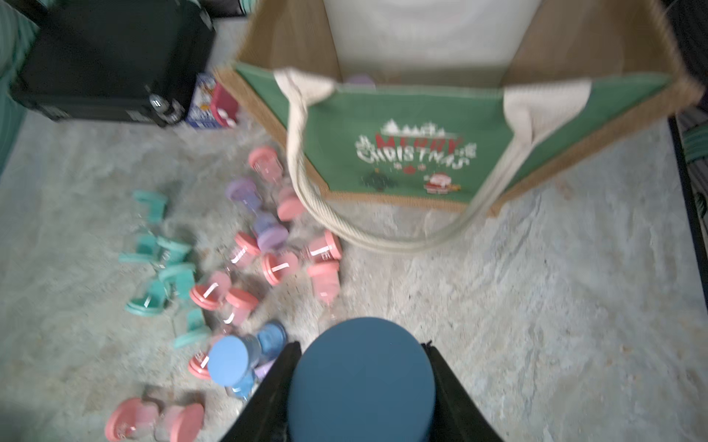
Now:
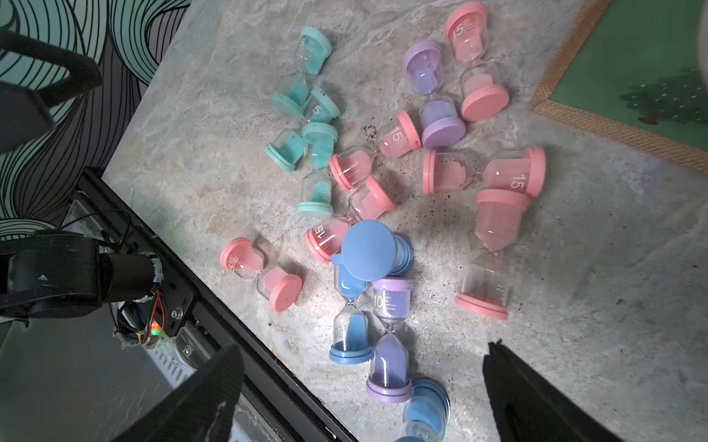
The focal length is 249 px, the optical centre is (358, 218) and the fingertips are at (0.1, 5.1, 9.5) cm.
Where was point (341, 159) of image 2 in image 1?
[201, 287]
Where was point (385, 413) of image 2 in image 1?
out of view
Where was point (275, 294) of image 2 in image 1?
[174, 435]
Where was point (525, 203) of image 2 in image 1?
[336, 264]
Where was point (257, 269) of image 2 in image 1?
[151, 420]
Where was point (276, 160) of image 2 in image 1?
[139, 313]
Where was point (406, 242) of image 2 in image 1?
[276, 325]
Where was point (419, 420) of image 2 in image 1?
out of view
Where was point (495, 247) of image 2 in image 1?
[330, 301]
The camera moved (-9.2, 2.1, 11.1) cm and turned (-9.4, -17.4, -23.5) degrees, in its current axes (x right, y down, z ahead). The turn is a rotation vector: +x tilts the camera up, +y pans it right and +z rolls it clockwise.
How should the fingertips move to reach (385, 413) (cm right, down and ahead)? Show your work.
In image 1: out of view, so can't triangulate
Depth by eye ~ 26.1 cm
Right of the camera ~ 2.8 cm
Down from the camera ~ 19.1 cm
Offset = (right, down, depth) - fingertips = (2.8, 19.1, 26.1) - (0.1, 5.1, 9.5) = (2.7, 14.0, 16.6) cm
Between the fingers? no
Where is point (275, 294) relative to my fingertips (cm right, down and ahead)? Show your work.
In image 1: (174, 435)
Lens distortion: small, but non-square pixels can throw off triangulation
Depth by eye ~ 27.7 cm
Right of the camera ~ -9.3 cm
Down from the camera ~ 8.0 cm
Offset = (right, down, depth) - fingertips = (-9.3, 8.0, 27.7) - (0.1, 5.1, 9.5) = (-9.4, 2.9, 18.2) cm
Between the fingers? no
